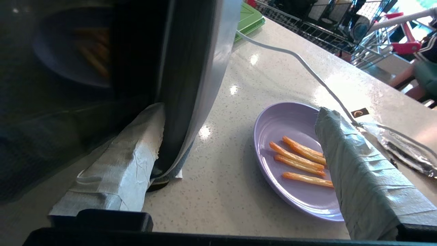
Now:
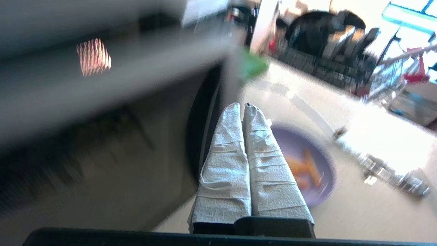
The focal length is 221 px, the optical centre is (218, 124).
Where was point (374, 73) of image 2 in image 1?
[362, 40]
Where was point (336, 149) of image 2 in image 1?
hidden
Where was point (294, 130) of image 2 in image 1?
[312, 111]
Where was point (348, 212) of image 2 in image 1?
hidden
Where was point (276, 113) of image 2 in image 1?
[281, 86]
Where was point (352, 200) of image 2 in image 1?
hidden
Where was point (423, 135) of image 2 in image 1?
[427, 112]
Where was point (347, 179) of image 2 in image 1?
hidden
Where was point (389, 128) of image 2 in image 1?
[398, 105]
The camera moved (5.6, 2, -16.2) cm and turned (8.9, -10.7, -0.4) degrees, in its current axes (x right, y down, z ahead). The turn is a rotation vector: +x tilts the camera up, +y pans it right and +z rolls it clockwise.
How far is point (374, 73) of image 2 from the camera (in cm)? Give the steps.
Match in image 1: (362, 40)
Lens distortion: small
With the camera's turn undone = (362, 40) rotated by (-8.9, 10.7, 0.4) degrees = (421, 69)
Disparity in x = 421 - 374 = 47 px
Pixels from centre = 421 - 218 = 203 px
Depth = (focal length * move right - pixels from centre * move ahead) / disparity = (221 * 5.6 - 203 * (-16.2)) / 47 = (1237.6 - (-3288.6)) / 47 = 4526.2 / 47 = 96.3 cm
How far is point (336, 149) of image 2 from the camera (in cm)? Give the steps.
Match in image 1: hidden, so can't triangulate
Depth ≈ 51.6 cm
